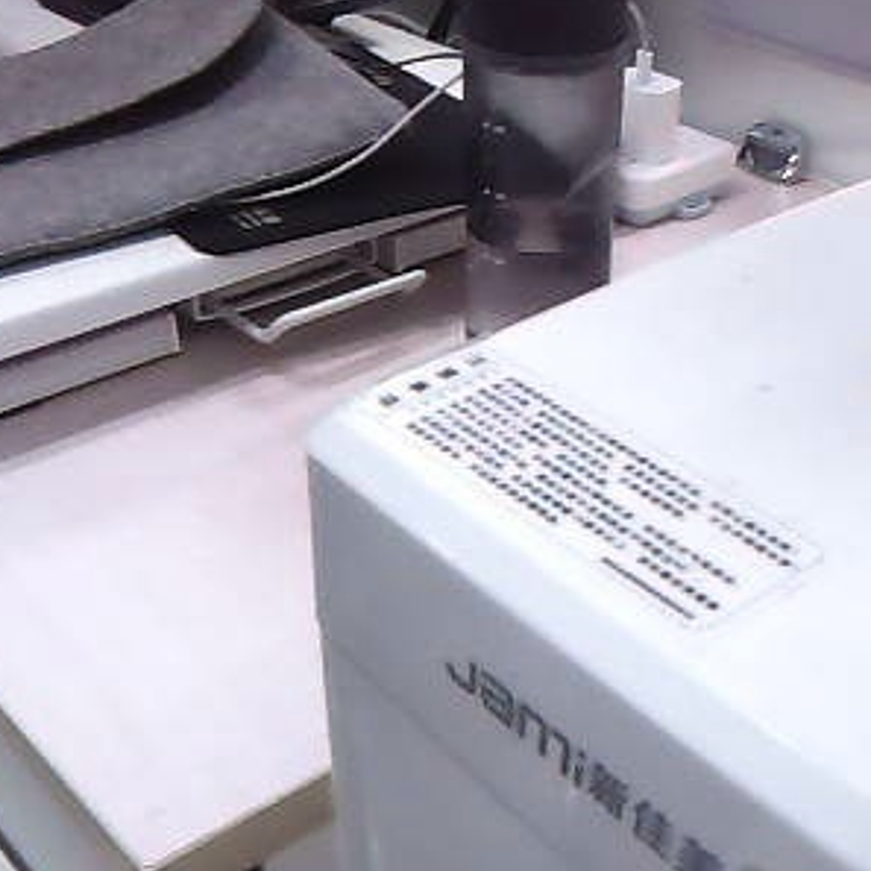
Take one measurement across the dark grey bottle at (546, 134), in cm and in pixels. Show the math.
Real size: about 6.3 cm
Edge pixels: (473, 136), (617, 134)
Size in pixels = sqrt((617 - 473)^2 + (136 - 134)^2) = 144 px
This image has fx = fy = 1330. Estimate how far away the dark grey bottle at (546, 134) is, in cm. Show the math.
Depth = focal length * real size / size in pixels = 1330 * 6.3 / 144 = 58.2 cm
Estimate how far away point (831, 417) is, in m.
0.221
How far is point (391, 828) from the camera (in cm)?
25.5
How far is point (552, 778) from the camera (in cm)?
19.9
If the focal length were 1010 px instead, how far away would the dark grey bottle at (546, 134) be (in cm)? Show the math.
Depth = focal length * real size / size in pixels = 1010 * 6.3 / 144 = 44.2 cm
